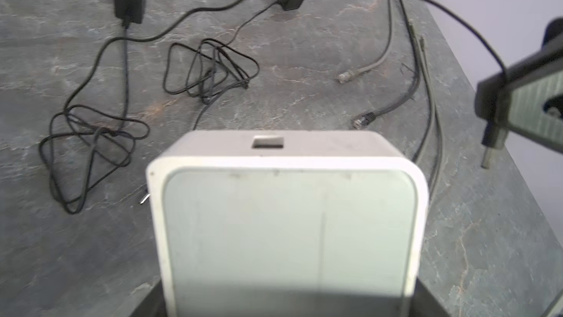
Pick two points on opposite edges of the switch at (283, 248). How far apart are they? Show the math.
True size ≈ 6.9 cm
Endpoints: (157, 248), (421, 248)
Size in pixels = 421 - 157 = 264 px
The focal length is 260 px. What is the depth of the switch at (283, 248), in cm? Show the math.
Depth = focal length · true size / size in pixels = 260 · 6.9 / 264 = 6.8 cm
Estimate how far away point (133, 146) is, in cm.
23.0
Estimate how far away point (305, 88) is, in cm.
35.8
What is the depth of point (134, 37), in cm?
27.4
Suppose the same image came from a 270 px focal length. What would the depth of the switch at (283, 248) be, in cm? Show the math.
Depth = focal length · true size / size in pixels = 270 · 6.9 / 264 = 7.1 cm
